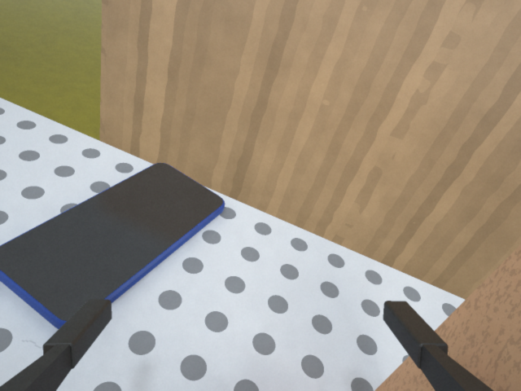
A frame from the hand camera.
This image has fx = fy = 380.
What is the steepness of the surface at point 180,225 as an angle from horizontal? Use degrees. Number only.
0
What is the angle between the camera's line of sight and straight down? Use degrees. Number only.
53
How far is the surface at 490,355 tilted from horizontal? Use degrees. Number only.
90
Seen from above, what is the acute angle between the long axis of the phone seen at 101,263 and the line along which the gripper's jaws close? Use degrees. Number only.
59
